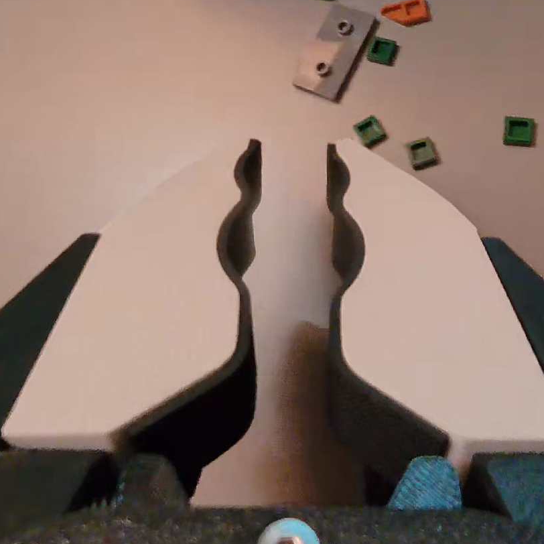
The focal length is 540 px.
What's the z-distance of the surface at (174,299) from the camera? That's 83 millimeters.
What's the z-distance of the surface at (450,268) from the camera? That's 87 millimeters.
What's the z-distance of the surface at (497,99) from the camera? That's 154 millimeters.
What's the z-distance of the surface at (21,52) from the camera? That's 215 millimeters.
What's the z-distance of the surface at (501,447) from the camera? That's 66 millimeters.
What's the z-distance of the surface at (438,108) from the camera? That's 159 millimeters.
